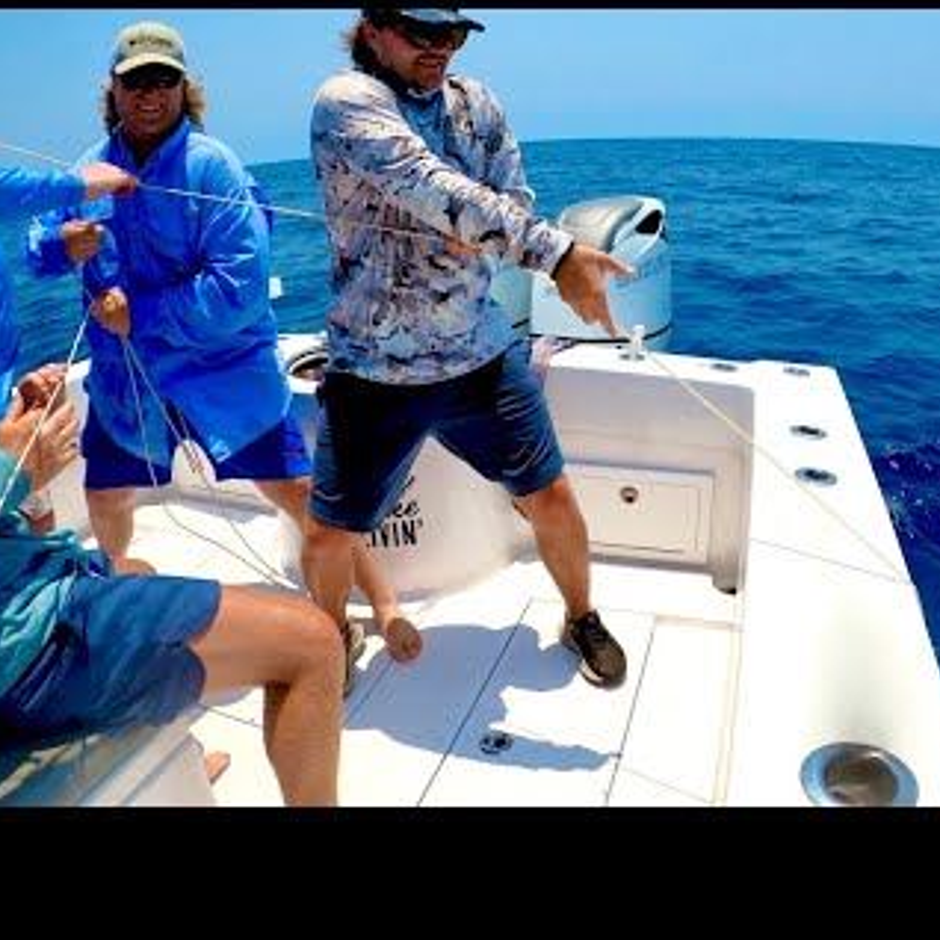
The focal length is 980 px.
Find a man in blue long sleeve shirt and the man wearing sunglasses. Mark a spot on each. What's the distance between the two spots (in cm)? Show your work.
Man in blue long sleeve shirt: pixel (184, 311), depth ≈ 255.7 cm
Man wearing sunglasses: pixel (438, 305), depth ≈ 234.4 cm
Difference in the image plane ≈ 69.1 cm
Depth difference = 255.7 − 234.4 = 21.3 cm
Total distance = √(difference in the image plane² + depth difference²) = √(69.1² + 21.3²) = 72.3 cm
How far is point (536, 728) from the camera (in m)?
2.623
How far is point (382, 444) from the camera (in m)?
2.435
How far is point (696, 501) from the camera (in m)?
3.227
